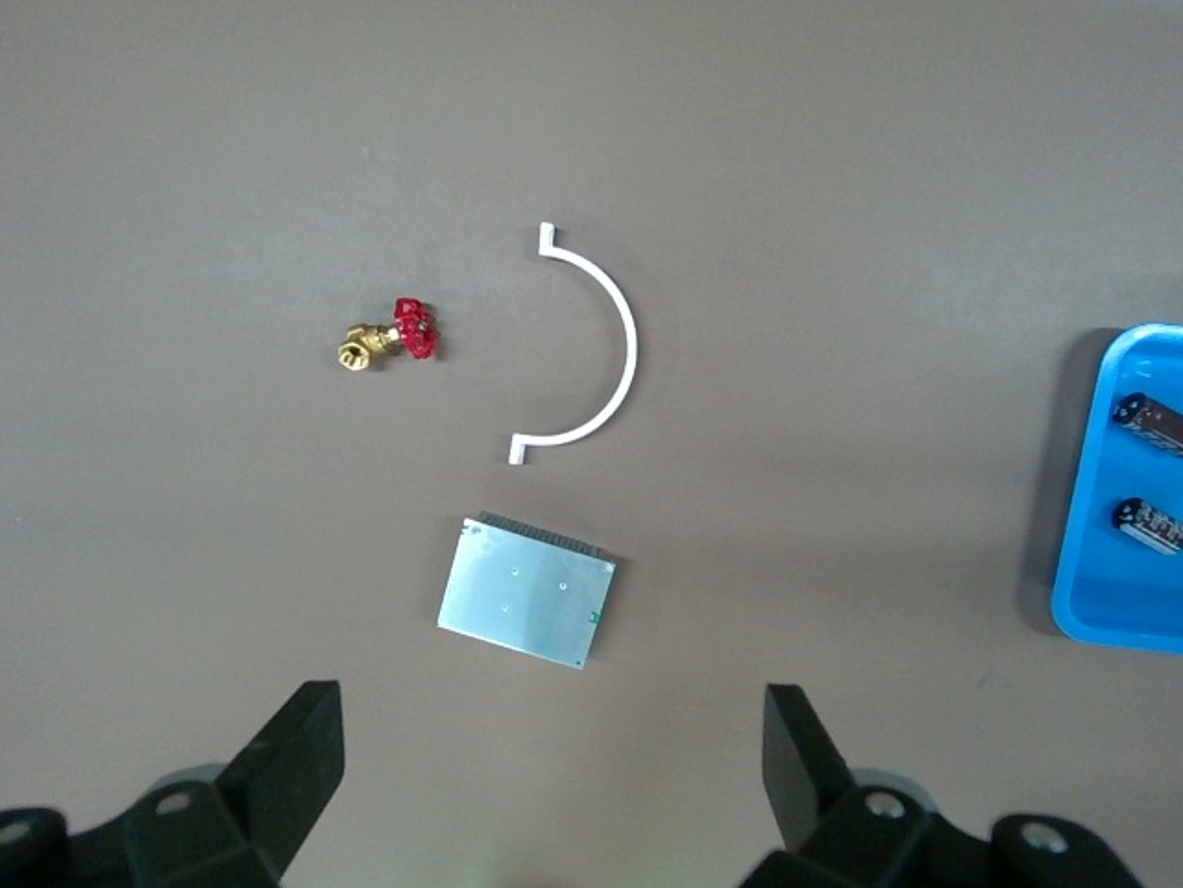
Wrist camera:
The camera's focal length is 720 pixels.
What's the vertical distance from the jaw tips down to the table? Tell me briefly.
To bring its tips level with the table, the hand must descend 456 millimeters.

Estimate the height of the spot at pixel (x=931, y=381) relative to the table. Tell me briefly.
Measured up from the table, the spot at pixel (x=931, y=381) is at 0 millimeters.

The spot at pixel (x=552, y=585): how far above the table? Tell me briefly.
The spot at pixel (x=552, y=585) is 37 millimeters above the table.

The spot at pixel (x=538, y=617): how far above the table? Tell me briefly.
Relative to the table, the height of the spot at pixel (x=538, y=617) is 37 millimeters.

